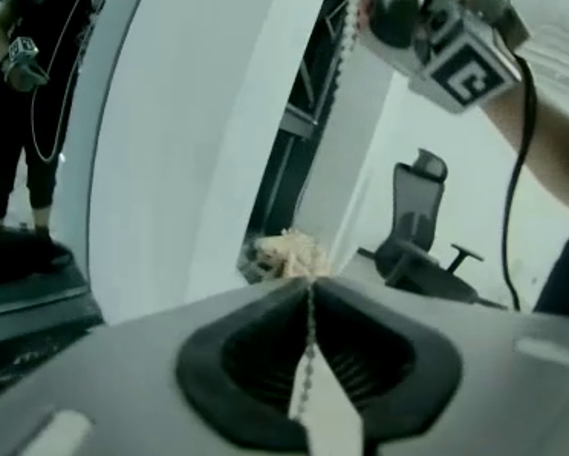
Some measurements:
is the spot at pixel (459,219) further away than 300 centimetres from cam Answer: No.
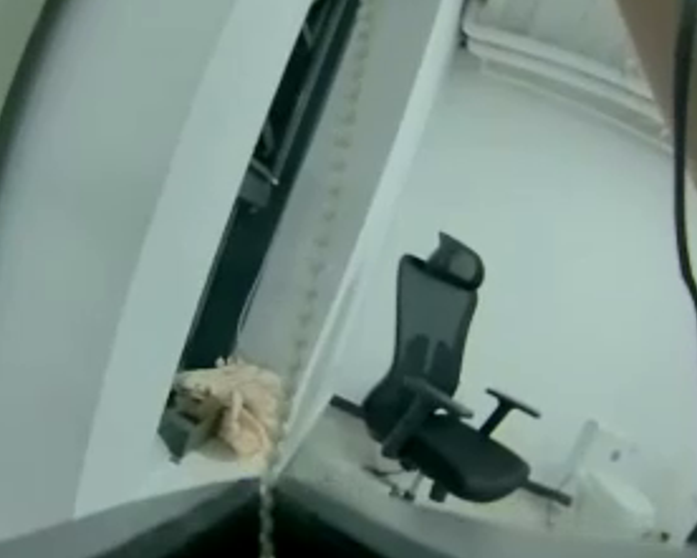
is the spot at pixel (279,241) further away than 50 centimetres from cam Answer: Yes.
